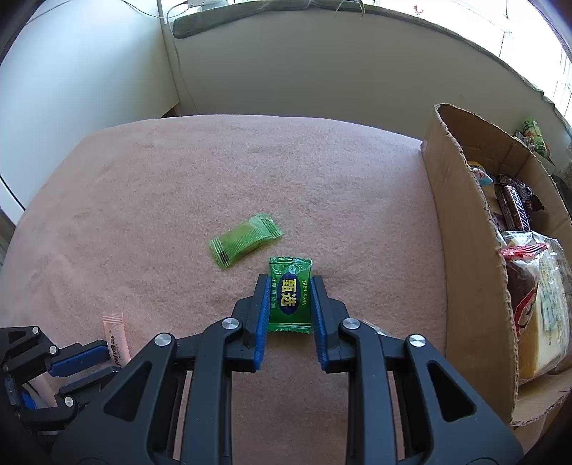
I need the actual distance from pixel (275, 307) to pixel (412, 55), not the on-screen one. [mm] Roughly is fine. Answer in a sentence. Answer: Measured point to point, pixel (275, 307) and pixel (412, 55) are 641 mm apart.
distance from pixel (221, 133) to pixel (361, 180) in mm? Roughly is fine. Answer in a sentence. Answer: The straight-line distance between pixel (221, 133) and pixel (361, 180) is 163 mm.
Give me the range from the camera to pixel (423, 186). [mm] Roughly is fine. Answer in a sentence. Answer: Pixel (423, 186) appears at a camera distance of 172 mm.
